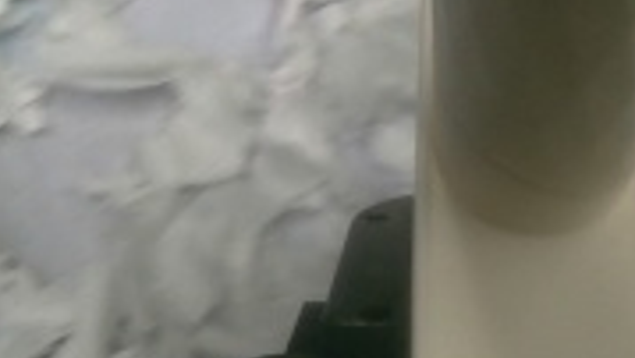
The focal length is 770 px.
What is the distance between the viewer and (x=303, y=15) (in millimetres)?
232

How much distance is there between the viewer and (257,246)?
187mm

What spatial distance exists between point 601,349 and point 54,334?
0.124 m

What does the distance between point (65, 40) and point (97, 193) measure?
44 mm

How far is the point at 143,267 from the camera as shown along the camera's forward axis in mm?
178

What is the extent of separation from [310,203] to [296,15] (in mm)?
63

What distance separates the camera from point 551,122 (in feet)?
0.248

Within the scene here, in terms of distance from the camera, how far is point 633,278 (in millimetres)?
79

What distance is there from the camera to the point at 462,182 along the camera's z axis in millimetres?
88

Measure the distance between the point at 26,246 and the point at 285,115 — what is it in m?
0.070

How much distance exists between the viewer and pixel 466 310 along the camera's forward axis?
80 millimetres

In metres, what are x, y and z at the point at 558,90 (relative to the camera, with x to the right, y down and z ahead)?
(0.023, -0.009, 0.072)

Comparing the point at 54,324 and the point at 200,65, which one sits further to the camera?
the point at 200,65

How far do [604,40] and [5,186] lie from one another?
150 mm

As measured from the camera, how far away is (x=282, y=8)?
0.232 meters

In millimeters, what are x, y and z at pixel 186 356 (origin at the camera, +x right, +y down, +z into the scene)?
(-27, 38, 170)

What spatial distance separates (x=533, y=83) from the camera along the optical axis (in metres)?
0.072

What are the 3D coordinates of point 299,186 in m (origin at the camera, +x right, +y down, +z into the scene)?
(-0.004, 0.002, 0.200)
